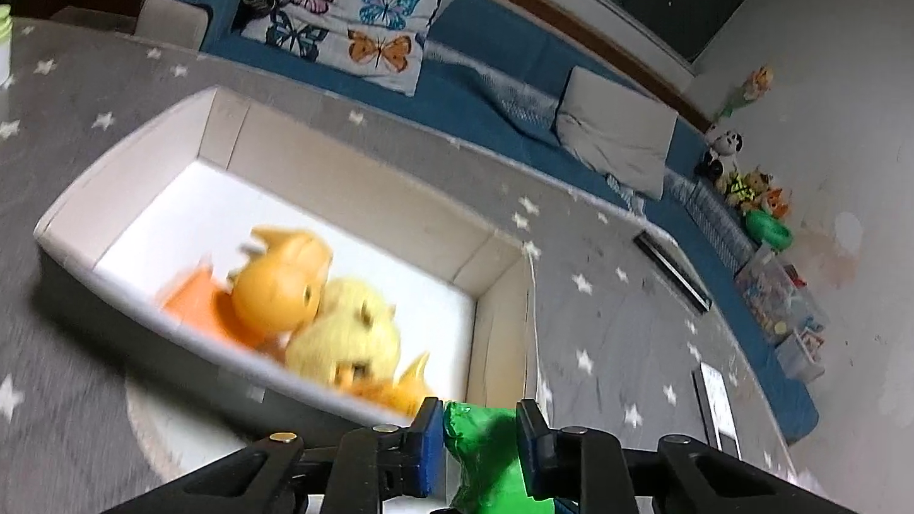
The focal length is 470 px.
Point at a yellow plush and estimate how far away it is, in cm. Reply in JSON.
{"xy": [352, 341], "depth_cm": 24.0}
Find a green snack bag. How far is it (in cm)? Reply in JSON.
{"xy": [492, 497], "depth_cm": 14.1}
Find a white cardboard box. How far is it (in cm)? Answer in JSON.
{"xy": [180, 193], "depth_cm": 29.0}
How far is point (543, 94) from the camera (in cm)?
189.2
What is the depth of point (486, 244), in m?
0.361
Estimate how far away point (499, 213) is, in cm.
52.2
